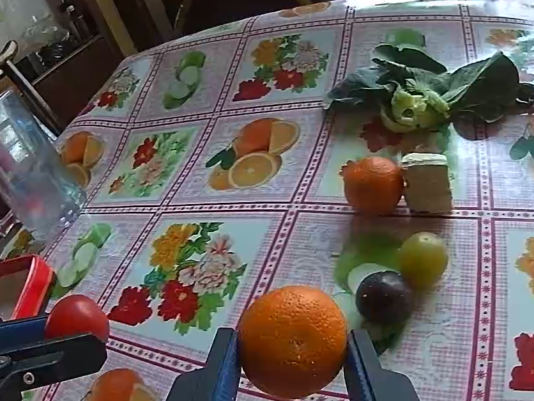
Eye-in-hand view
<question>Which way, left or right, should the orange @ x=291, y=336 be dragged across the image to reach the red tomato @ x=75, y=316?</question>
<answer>Left.</answer>
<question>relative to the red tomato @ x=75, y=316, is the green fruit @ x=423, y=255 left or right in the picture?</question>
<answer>Right.</answer>
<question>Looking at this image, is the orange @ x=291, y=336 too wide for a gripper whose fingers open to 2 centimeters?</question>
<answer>Yes.</answer>
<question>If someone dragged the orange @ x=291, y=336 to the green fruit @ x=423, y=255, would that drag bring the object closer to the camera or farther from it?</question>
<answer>Farther.</answer>
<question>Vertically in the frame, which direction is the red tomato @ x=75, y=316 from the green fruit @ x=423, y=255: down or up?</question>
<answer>Down.</answer>
